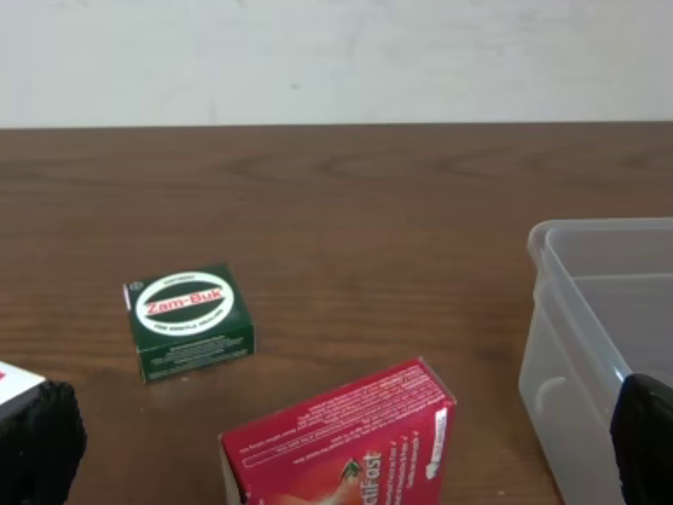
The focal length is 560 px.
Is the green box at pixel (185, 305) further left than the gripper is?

yes

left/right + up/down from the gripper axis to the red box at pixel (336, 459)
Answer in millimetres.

right: 1 mm; down: 92 mm

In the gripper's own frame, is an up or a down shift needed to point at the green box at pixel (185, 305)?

down

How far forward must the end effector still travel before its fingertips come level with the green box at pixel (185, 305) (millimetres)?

195 mm

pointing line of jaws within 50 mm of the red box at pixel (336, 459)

no

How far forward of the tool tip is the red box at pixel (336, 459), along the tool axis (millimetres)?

66 mm

